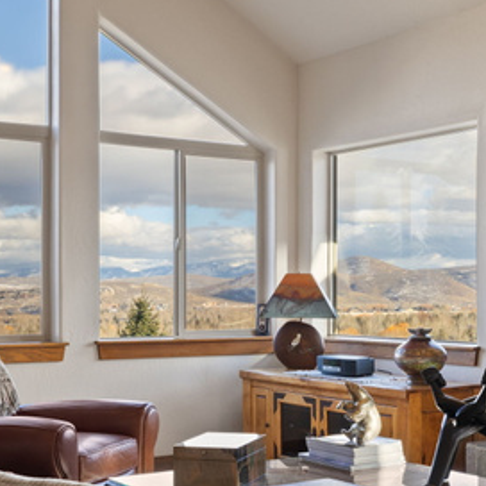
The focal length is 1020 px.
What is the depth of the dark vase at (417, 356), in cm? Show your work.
Edge pixels: (408, 330), (439, 370)
Actual size ≈ 24.7 cm
Size in the image = √((439 − 408)² + (370 − 330)²) = 51 px
Distance from the camera = focal length × actual size ÷ size in the image = 1020 × 24.7 ÷ 51 = 494.0 cm
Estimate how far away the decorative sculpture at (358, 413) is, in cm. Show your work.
Edge pixels: (355, 382), (359, 446)
Actual size ≈ 20.2 cm
Size in the image = √((359 − 355)² + (446 − 382)²) = 64 px
Distance from the camera = focal length × actual size ÷ size in the image = 1020 × 20.2 ÷ 64 = 321.9 cm
